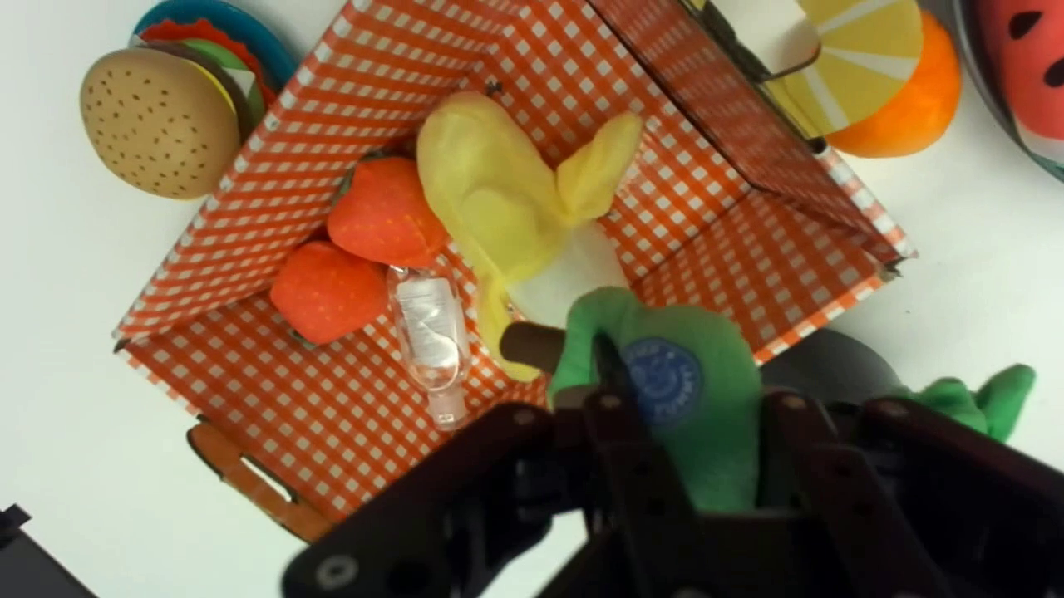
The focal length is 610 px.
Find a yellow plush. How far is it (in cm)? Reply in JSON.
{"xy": [490, 191], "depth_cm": 23.1}
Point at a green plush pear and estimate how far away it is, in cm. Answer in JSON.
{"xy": [723, 374], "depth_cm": 14.2}
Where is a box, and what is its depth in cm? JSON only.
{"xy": [706, 257], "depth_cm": 27.4}
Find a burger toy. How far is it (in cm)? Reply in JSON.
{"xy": [162, 121], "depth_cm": 25.1}
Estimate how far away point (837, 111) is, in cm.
17.2
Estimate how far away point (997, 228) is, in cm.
27.1
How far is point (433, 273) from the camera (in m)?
0.323
